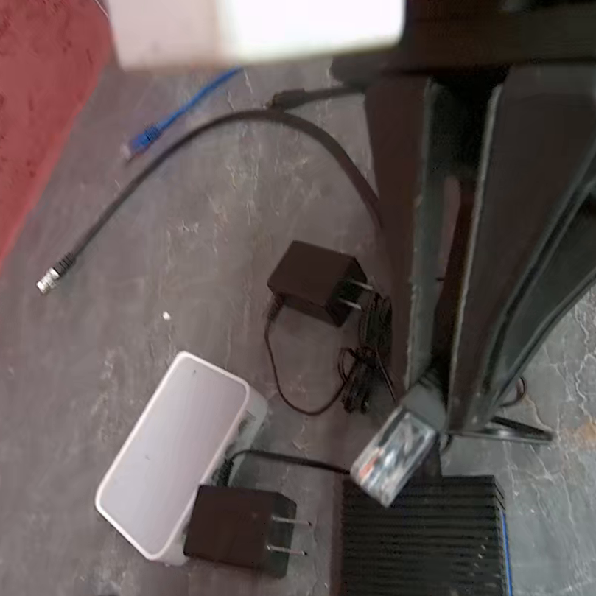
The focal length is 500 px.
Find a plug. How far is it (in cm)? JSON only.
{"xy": [392, 454], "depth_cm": 12.5}
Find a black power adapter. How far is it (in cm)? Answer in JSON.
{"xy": [241, 530], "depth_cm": 24.5}
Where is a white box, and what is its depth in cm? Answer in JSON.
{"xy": [174, 450], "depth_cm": 29.3}
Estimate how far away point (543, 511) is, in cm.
21.0
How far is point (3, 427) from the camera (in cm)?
41.8
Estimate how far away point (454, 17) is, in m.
0.105
